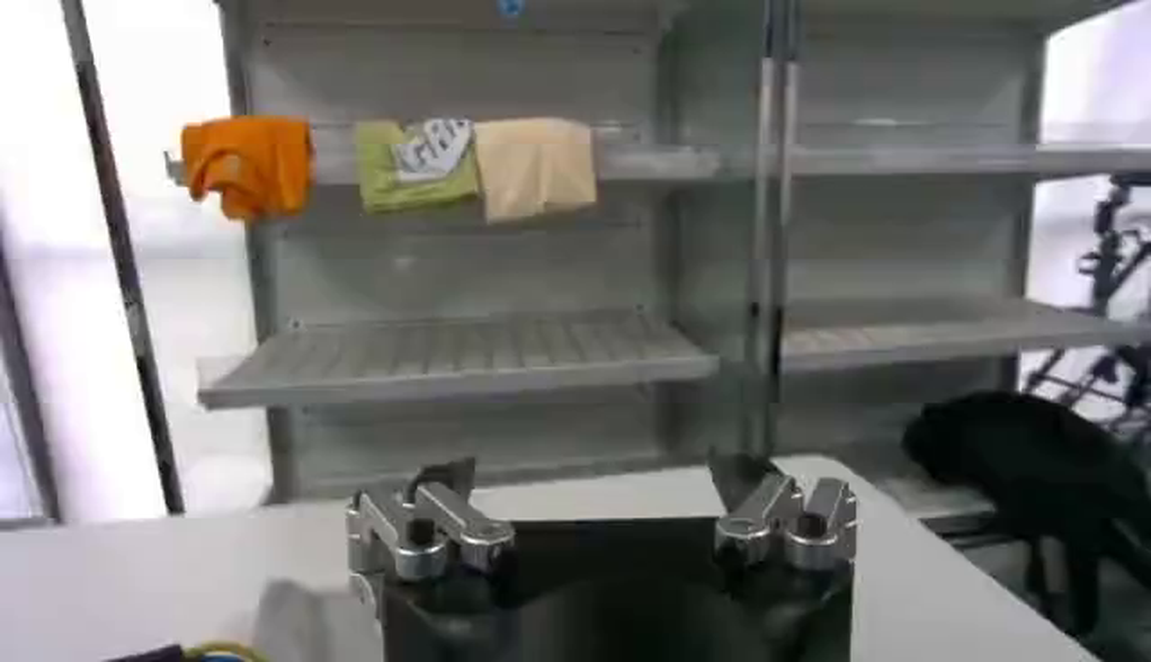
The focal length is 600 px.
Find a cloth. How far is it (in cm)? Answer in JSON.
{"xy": [533, 152], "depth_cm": 98.2}
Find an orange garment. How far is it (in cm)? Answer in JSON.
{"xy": [245, 152], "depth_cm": 90.5}
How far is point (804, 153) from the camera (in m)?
1.03
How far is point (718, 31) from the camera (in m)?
1.05
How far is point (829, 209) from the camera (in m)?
1.48
